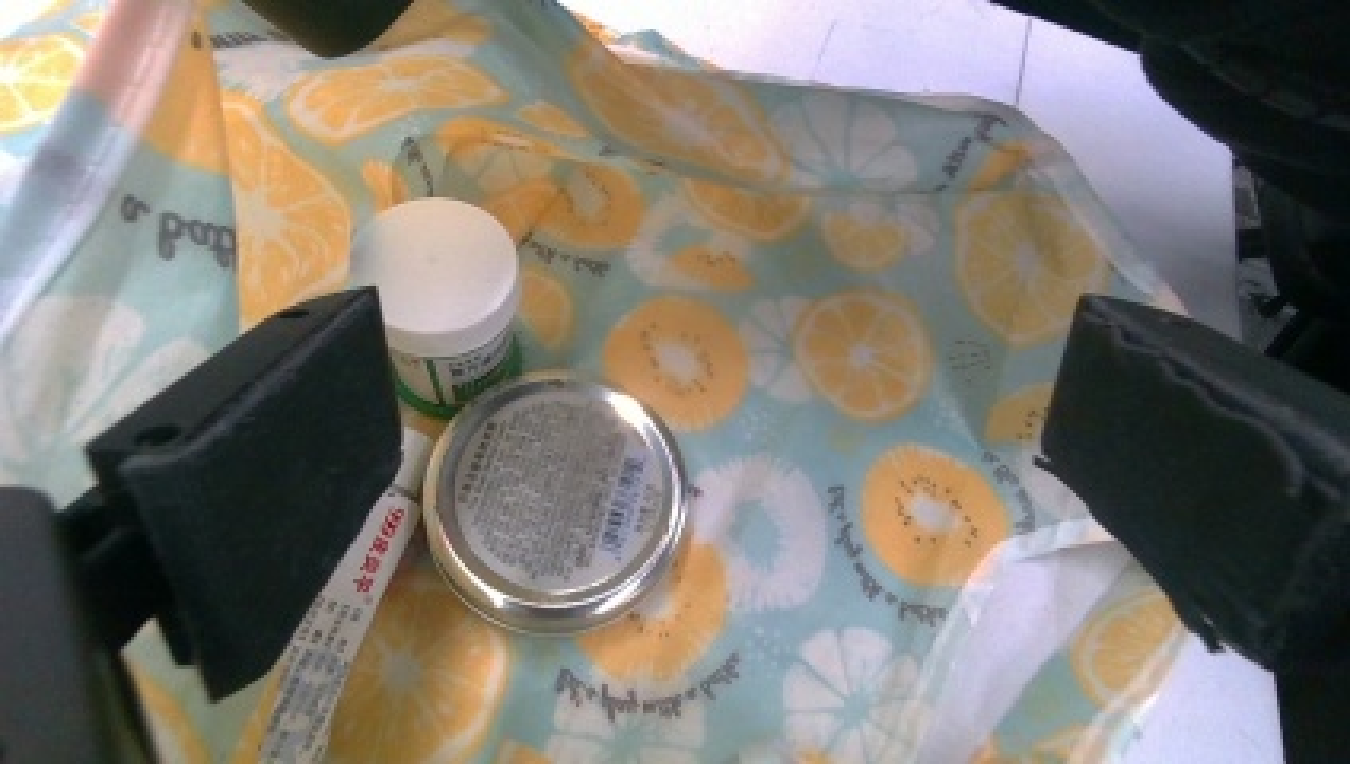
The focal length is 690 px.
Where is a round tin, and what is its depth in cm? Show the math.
Pixel: (558, 498)
Edge pixels: (425, 501), (686, 501)
Size in the image = 686 - 425 = 261 px
Physical size: about 6.8 cm
Depth = focal length * physical size / size in the image = 690 * 6.8 / 261 = 18.0 cm
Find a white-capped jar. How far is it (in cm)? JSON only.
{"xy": [434, 304], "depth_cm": 17.2}
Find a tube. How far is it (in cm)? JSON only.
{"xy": [342, 625], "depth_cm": 16.9}
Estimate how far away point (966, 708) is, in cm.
19.4
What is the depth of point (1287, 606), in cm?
6.2
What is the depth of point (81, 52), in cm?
23.6
